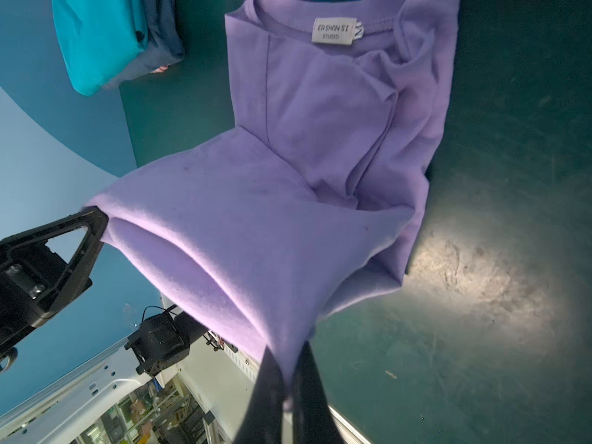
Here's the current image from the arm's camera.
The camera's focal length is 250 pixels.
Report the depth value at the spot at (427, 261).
8.3 in
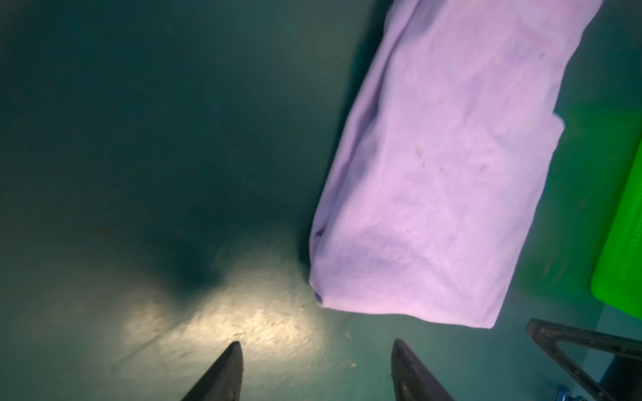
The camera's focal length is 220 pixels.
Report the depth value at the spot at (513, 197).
8.1 in
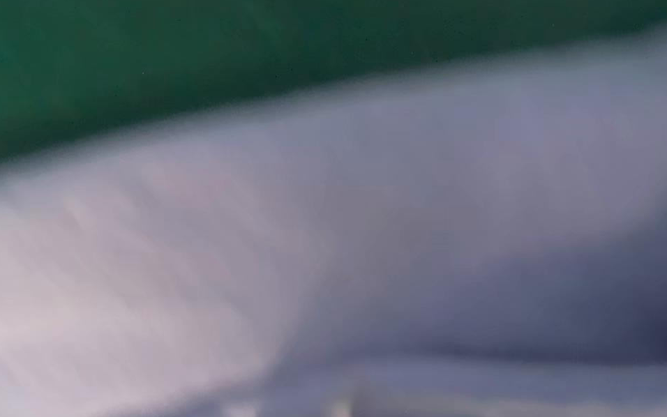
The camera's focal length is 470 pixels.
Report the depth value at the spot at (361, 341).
3.7 in
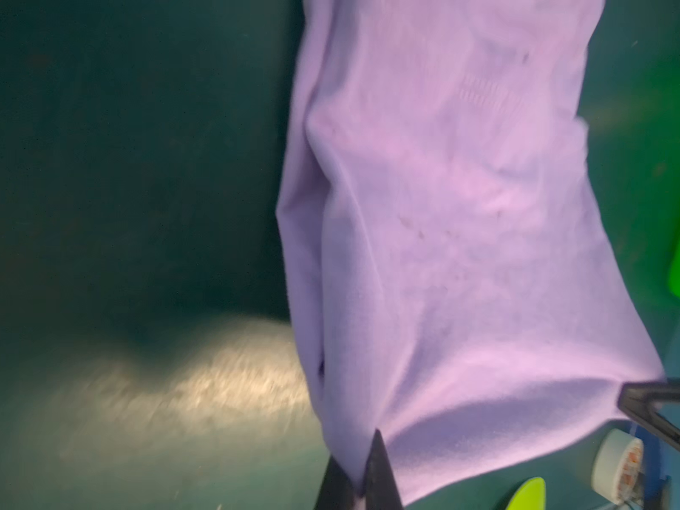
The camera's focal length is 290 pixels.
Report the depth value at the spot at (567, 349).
5.9 in
